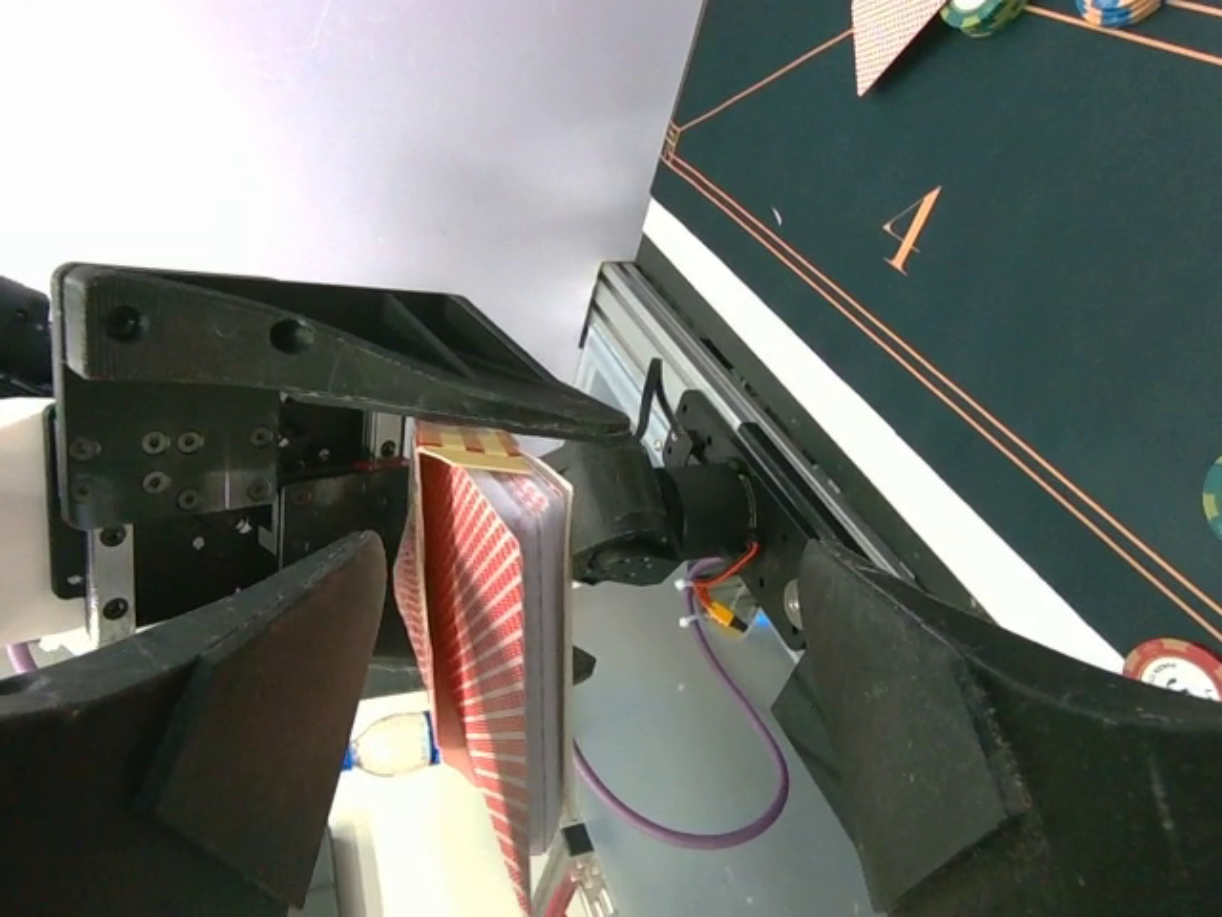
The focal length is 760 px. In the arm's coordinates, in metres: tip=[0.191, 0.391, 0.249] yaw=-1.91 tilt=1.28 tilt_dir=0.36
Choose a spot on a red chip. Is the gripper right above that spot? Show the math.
Red chip: pixel (1180, 667)
Where the gripper would land: (592, 550)
Gap right in the picture ≈ -0.019 m (as if seen from straight overhead; perspective puts the point's pixel right of the landing spot)
Gap up in the picture ≈ -0.063 m
Picture right, in the arm's axes = (cos(yaw), sin(yaw)) = (cos(-1.91), sin(-1.91)) = (-0.333, -0.943)
Picture up, in the arm's axes = (-sin(yaw), cos(yaw)) = (0.943, -0.333)
Move = gap right × picture right + gap up × picture up = -0.019 × (-0.333, -0.943) + (-0.063) × (0.943, -0.333) = (-0.053, 0.039) m
Target = tip + move = (0.191, 0.391) + (-0.053, 0.039) = (0.138, 0.430) m
Distance to move = √((-0.053)² + 0.039²) = 0.066 m
Lined up (within 0.02 m)? 0.066 ≥ 0.02, so no
